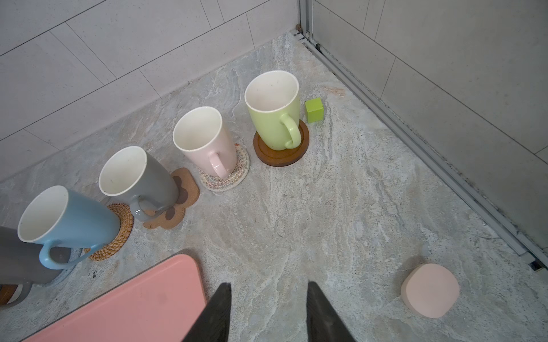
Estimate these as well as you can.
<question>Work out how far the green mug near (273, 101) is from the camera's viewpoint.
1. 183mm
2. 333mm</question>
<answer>2</answer>
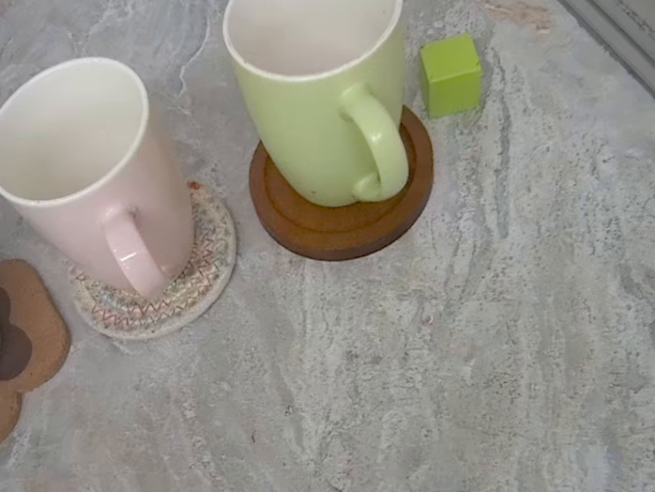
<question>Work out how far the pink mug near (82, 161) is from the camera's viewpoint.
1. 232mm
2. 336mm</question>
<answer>2</answer>
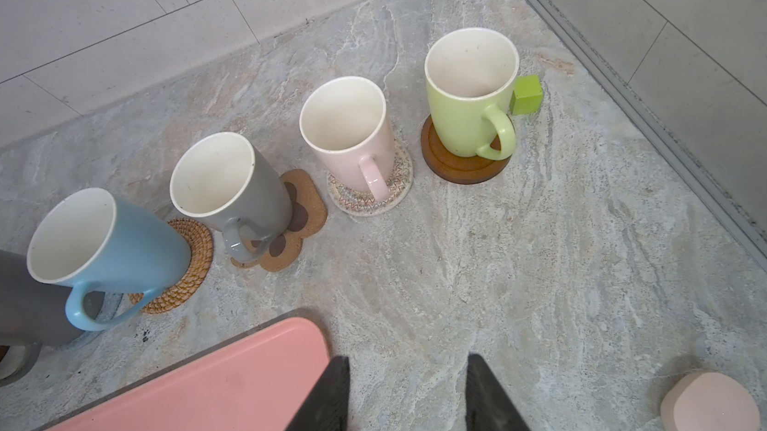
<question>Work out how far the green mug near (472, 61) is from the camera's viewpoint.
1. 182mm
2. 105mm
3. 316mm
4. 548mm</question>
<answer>3</answer>
